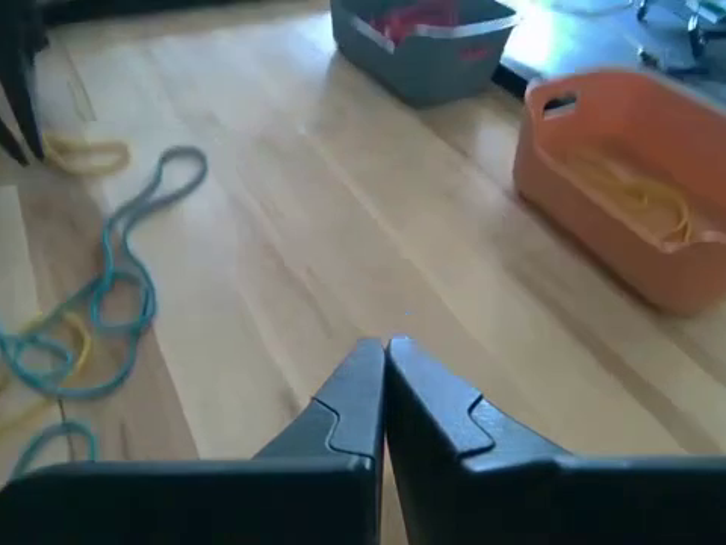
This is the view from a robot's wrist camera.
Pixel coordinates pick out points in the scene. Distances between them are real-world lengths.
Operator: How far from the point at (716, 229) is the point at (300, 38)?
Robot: about 360 mm
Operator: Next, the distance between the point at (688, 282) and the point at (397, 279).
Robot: about 137 mm
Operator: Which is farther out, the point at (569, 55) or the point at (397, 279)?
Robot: the point at (569, 55)
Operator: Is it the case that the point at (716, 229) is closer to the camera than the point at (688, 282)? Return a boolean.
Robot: false
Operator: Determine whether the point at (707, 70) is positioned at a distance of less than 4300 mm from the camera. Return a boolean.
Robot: true
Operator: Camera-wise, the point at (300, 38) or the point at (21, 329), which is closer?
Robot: the point at (21, 329)
